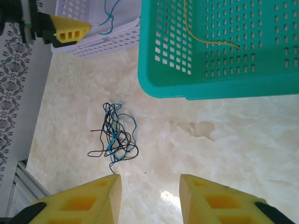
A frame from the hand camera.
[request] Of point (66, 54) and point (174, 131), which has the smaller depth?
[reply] point (174, 131)
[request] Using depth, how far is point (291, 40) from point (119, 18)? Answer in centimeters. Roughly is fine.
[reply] 32cm
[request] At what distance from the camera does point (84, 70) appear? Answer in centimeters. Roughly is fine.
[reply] 46cm
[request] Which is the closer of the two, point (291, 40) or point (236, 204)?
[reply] point (236, 204)
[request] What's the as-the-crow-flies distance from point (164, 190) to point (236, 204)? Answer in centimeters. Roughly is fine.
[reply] 25cm
